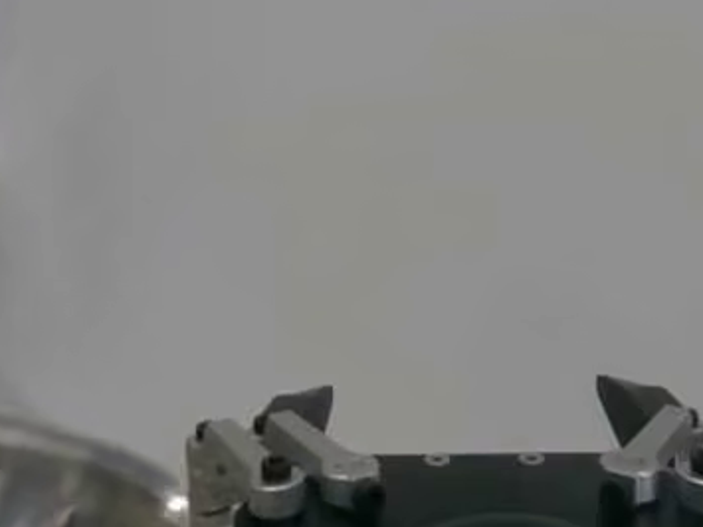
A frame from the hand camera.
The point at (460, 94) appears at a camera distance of 517 mm.
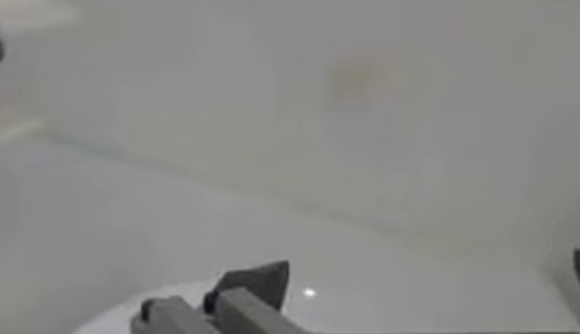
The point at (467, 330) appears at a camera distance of 571 mm.
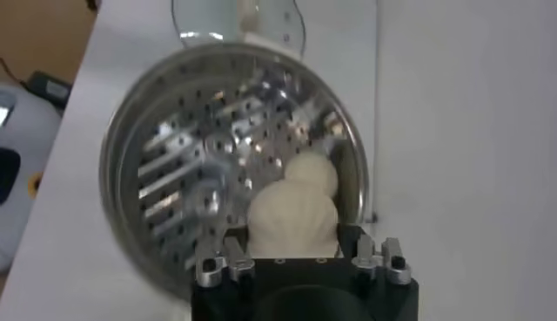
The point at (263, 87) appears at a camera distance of 400 mm.
